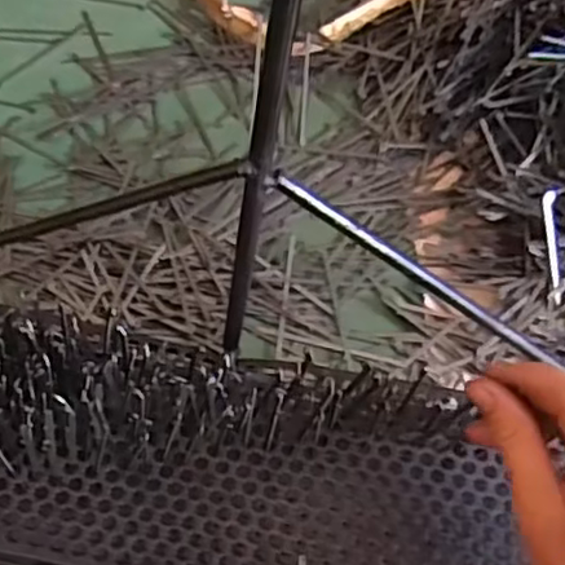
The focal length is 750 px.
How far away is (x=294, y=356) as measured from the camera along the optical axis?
0.55 meters

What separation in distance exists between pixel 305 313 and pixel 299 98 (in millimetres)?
220

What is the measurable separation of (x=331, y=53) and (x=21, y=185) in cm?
29.7

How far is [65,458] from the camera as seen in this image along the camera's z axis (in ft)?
1.30

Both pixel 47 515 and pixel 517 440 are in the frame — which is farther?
pixel 47 515

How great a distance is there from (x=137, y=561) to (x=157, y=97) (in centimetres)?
42.3

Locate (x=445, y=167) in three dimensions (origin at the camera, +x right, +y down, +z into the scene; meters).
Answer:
(0.132, -0.093, 0.661)

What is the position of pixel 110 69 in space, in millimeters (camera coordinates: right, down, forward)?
(-155, -189, 680)

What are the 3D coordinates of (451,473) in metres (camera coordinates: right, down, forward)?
(0.093, 0.107, 0.427)

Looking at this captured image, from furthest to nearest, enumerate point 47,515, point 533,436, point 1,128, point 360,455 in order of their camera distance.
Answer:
point 1,128
point 360,455
point 47,515
point 533,436

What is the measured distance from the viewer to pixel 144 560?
0.37 metres

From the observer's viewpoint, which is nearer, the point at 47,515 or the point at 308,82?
the point at 47,515

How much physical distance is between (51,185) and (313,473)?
327 mm

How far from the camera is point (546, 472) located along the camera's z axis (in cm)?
32.1

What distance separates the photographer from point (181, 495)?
401mm

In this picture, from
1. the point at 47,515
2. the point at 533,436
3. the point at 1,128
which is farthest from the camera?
the point at 1,128

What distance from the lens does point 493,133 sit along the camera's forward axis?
65.0cm

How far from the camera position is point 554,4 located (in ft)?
2.21

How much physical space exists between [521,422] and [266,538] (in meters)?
0.15

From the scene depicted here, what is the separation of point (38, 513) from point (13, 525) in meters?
0.01

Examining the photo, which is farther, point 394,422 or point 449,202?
point 449,202

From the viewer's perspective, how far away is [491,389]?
33.9 cm

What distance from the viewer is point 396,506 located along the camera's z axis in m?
0.41
